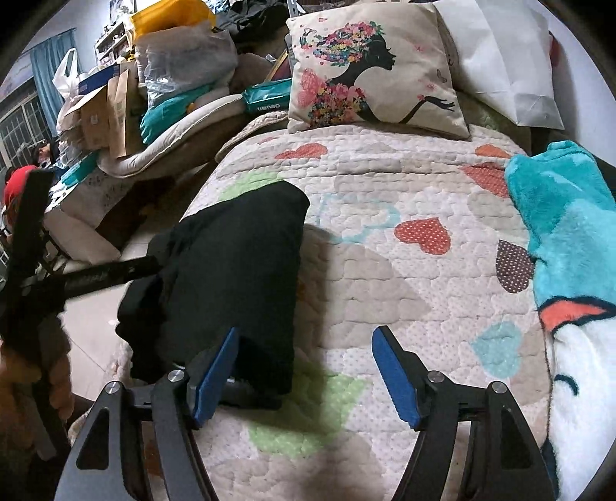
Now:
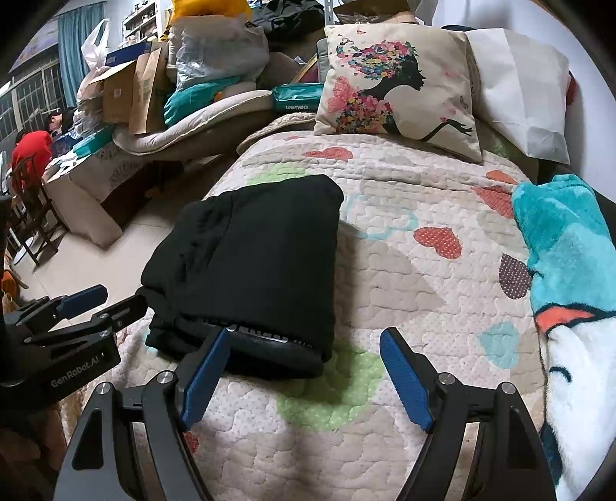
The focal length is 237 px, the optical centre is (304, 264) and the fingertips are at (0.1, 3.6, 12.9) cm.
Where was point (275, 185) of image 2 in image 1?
[232, 202]
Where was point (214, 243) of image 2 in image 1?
[177, 274]
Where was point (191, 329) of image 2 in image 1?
[169, 356]
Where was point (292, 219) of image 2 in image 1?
[247, 240]
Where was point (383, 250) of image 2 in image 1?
[360, 254]
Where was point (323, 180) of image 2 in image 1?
[284, 187]
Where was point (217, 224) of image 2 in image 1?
[181, 252]
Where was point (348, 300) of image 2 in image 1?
[321, 317]
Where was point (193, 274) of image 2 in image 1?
[163, 305]
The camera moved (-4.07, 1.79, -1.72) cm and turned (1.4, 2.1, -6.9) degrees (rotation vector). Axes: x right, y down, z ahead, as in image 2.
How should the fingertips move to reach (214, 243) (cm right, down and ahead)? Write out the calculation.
Match in image 1: (177, 274)
Lens distortion: too large to triangulate
Depth by eye ≈ 20.0 cm
Right of the camera ≈ -8.0 cm
Down from the camera ≈ -1.9 cm
From the fingertips = (right, down, depth) − fingertips = (-8.0, -1.9, 20.0) − (0.1, 3.6, 12.9) = (-8.1, -5.5, 7.1) cm
Is that point where the fingertips would close? no
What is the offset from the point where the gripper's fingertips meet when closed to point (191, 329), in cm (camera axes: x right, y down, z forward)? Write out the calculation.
Match in image 1: (169, 356)
Lens distortion: too large to triangulate
Depth by eye ≈ 15.1 cm
Right of the camera ≈ -8.1 cm
Down from the camera ≈ 4.6 cm
From the fingertips = (right, down, depth) − fingertips = (-8.1, 4.6, 15.1) − (0.1, 3.6, 12.9) = (-8.2, 1.0, 2.2) cm
Is that point where the fingertips would close? no
